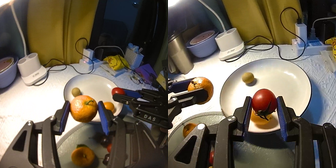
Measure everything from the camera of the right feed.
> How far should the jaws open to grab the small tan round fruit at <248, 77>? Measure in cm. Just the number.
2.8
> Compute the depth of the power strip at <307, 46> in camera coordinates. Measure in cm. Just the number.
27.9
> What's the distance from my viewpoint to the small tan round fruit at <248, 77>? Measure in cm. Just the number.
22.7
